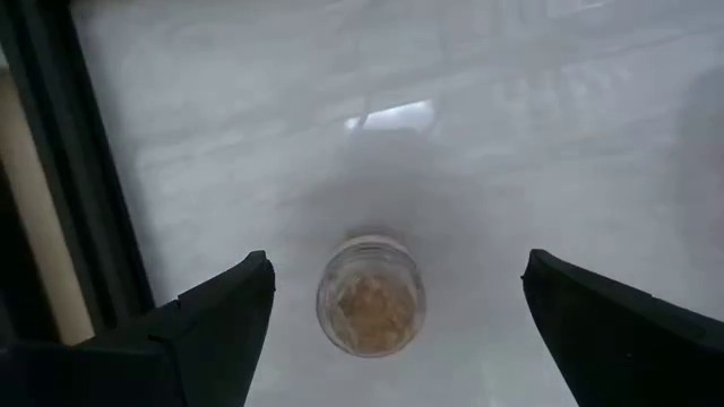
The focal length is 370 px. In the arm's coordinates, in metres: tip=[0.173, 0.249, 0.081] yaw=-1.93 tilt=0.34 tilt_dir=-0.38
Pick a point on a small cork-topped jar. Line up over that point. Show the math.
Small cork-topped jar: at (370, 294)
Going straight down, the gripper lands at: (393, 259)
Error right in the image ≈ -0.009 m
Error up in the image ≈ -0.011 m
Image right, in the arm's axes = (cos(yaw), sin(yaw)) = (cos(-1.93), sin(-1.93)) = (-0.352, -0.936)
Image up, in the arm's axes = (-sin(yaw), cos(yaw)) = (0.936, -0.352)
Move = error right · image right + error up · image up = -0.009 · (-0.352, -0.936) + (-0.011) · (0.936, -0.352) = (-0.007, 0.012) m
New position = tip + move = (0.173, 0.249) + (-0.007, 0.012) = (0.166, 0.261) m
Distance to move = √((-0.007)² + 0.012²) = 0.014 m
Lined up already (within 0.02 m)? 0.014 < 0.02, so yes
